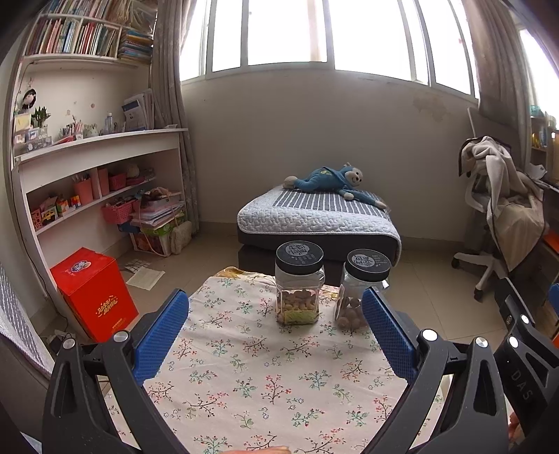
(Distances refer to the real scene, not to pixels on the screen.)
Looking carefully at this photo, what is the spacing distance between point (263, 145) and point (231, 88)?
1.391 feet

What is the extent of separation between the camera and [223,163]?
4.194 feet

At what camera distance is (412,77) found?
852 millimetres

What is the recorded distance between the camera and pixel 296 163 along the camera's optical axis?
46.96 inches

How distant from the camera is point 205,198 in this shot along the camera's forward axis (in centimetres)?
140.7

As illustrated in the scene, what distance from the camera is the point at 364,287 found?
1.206 feet

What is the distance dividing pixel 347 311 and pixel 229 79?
1.33 metres

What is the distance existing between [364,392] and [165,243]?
123.3 centimetres

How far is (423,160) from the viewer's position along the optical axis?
100.5cm

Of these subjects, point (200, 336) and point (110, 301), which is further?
point (110, 301)

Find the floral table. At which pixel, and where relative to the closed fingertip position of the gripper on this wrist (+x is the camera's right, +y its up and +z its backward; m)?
(244, 384), offset (-0.054, -0.236, -0.179)

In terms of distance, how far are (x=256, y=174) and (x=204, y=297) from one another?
0.91 m

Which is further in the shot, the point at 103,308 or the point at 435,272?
the point at 435,272

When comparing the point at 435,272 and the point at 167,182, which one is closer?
the point at 435,272

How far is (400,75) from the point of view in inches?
34.23

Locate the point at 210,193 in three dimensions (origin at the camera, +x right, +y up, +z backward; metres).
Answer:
(-0.433, 0.250, -1.384)

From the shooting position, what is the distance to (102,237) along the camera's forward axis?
103.7 centimetres

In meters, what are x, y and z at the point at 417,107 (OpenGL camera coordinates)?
(0.822, 0.718, -0.886)
